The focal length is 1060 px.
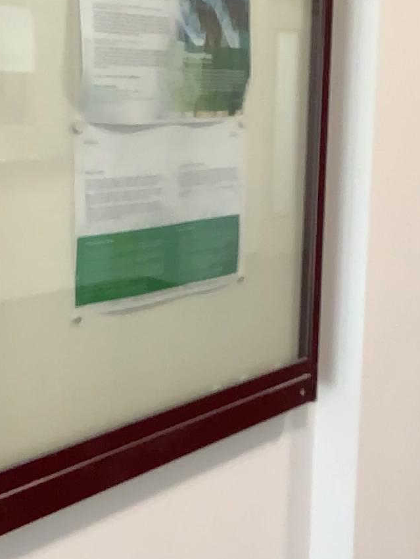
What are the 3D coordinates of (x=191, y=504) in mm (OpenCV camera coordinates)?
(-33, 415, 1978)

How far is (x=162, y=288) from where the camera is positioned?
5.89 feet

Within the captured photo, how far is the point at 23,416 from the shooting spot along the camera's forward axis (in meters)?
1.59

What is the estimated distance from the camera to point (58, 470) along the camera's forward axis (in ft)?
5.34

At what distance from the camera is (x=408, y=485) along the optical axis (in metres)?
2.48

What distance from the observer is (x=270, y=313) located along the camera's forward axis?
2061 millimetres

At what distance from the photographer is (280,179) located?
6.63 feet

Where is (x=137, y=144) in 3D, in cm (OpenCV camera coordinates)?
(-11, -21, 169)

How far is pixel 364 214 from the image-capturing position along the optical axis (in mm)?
2126

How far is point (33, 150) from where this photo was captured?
153 centimetres

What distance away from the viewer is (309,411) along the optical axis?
2239 mm
